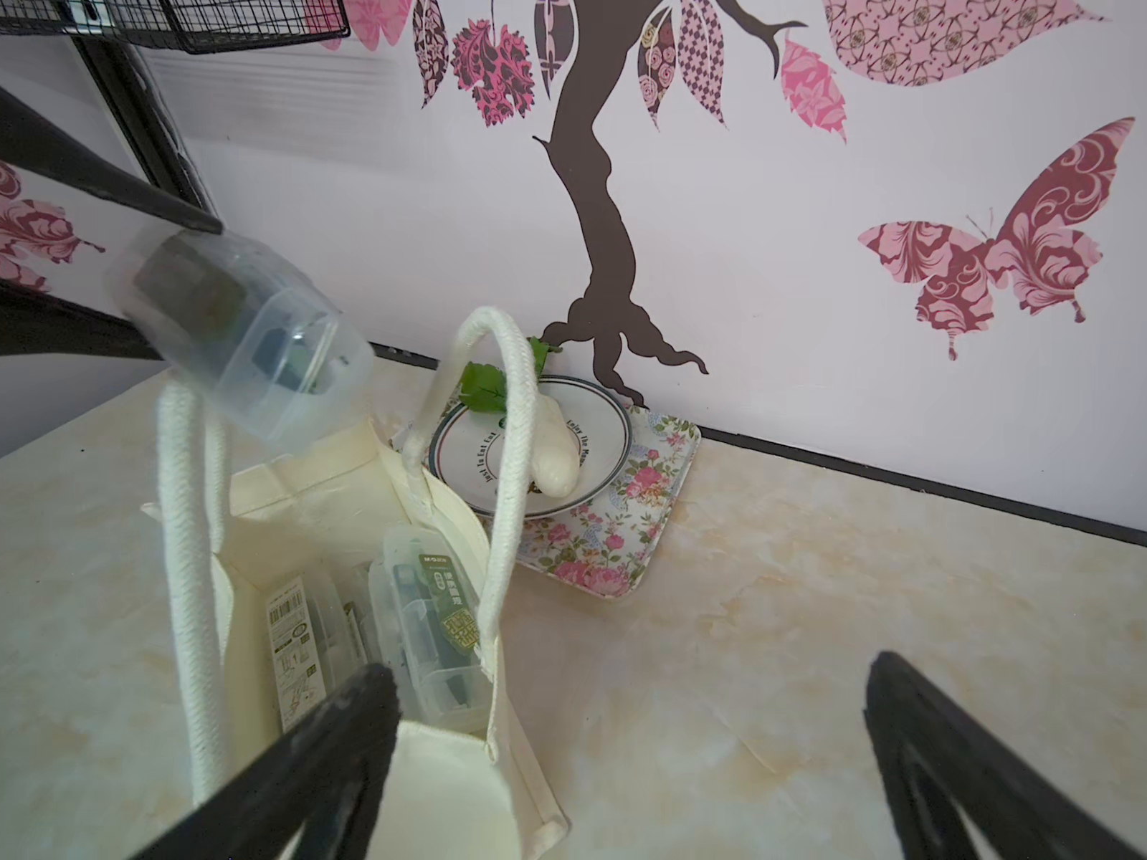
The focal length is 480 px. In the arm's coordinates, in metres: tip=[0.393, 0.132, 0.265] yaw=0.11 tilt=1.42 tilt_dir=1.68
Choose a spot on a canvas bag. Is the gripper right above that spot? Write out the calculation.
Canvas bag: pixel (307, 509)
Where the gripper would land: below the image
Gap right in the image: about -0.222 m
Gap up in the image: about 0.184 m
Image right, in the arm's axes = (cos(yaw), sin(yaw)) = (cos(0.11), sin(0.11)) = (0.994, 0.110)
Image up, in the arm's axes = (-sin(yaw), cos(yaw)) = (-0.110, 0.994)
Move = gap right * image right + gap up * image up = -0.222 * (0.994, 0.110) + 0.184 * (-0.110, 0.994) = (-0.241, 0.158) m
Goal = tip + move = (0.393, 0.132) + (-0.241, 0.158) = (0.152, 0.290) m
Length of the move = sqrt((-0.241)^2 + 0.158^2) = 0.288 m
Lined up (within 0.02 m)? 0.288 >= 0.02, so no
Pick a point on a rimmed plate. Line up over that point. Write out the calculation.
Rimmed plate: pixel (588, 410)
Where the gripper would land: below the image
Gap right in the image: about -0.050 m
Gap up in the image: about 0.389 m
Image right, in the arm's axes = (cos(yaw), sin(yaw)) = (cos(0.11), sin(0.11)) = (0.994, 0.110)
Image up, in the arm's axes = (-sin(yaw), cos(yaw)) = (-0.110, 0.994)
Move = gap right * image right + gap up * image up = -0.050 * (0.994, 0.110) + 0.389 * (-0.110, 0.994) = (-0.092, 0.381) m
Goal = tip + move = (0.393, 0.132) + (-0.092, 0.381) = (0.301, 0.513) m
Length of the move = sqrt((-0.092)^2 + 0.381^2) = 0.392 m
Lined up to begin with (within 0.02 m)? 0.392 >= 0.02, so no
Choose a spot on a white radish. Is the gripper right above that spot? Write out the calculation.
White radish: pixel (555, 464)
Where the gripper would land: below the image
Gap right in the image: about -0.071 m
Gap up in the image: about 0.286 m
Image right, in the arm's axes = (cos(yaw), sin(yaw)) = (cos(0.11), sin(0.11)) = (0.994, 0.110)
Image up, in the arm's axes = (-sin(yaw), cos(yaw)) = (-0.110, 0.994)
Move = gap right * image right + gap up * image up = -0.071 * (0.994, 0.110) + 0.286 * (-0.110, 0.994) = (-0.102, 0.276) m
Goal = tip + move = (0.393, 0.132) + (-0.102, 0.276) = (0.291, 0.408) m
Length of the move = sqrt((-0.102)^2 + 0.276^2) = 0.294 m
Lined up (within 0.02 m)? 0.294 >= 0.02, so no
